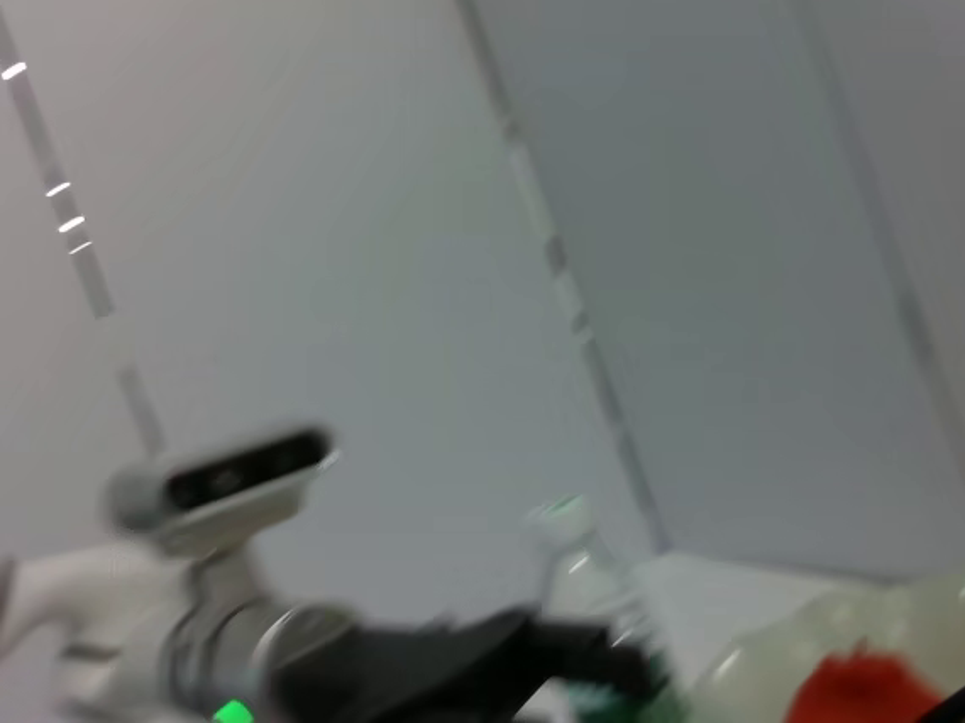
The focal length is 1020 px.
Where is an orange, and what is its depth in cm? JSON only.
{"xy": [864, 691], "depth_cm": 47.7}
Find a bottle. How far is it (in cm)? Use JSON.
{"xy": [576, 546], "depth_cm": 51.7}
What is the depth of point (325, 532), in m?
0.903
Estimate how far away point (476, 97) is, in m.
1.001
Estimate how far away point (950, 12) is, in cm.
56.6
